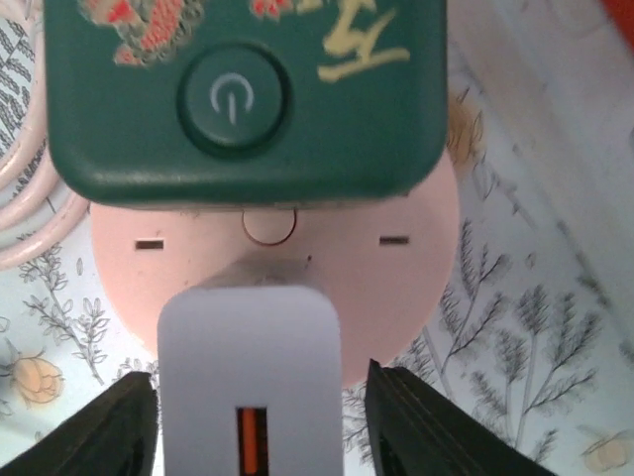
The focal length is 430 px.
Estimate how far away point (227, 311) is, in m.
0.065
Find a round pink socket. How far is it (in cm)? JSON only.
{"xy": [374, 248], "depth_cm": 11.3}
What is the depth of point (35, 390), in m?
0.151
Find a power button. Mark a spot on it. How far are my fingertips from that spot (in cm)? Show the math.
Where the fingertips would meet: pixel (269, 393), depth ≈ 9.5 cm
Power button: pixel (232, 101), depth ≈ 5.5 cm
Ahead = object depth − fingertip depth = 5.5 − 9.5 = -4.0 cm
Right of the fingertips ≈ -0.6 cm
Down from the fingertips ≈ -5.2 cm
Total distance = √(ahead² + right² + down²) = √((-4.0)² + (-0.6)² + (-5.2)²) = 6.6 cm
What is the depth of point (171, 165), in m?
0.058
